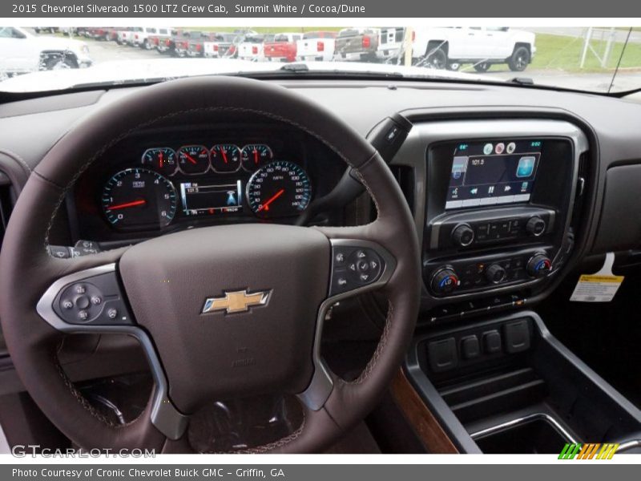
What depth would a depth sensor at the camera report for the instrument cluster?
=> 0.947 metres
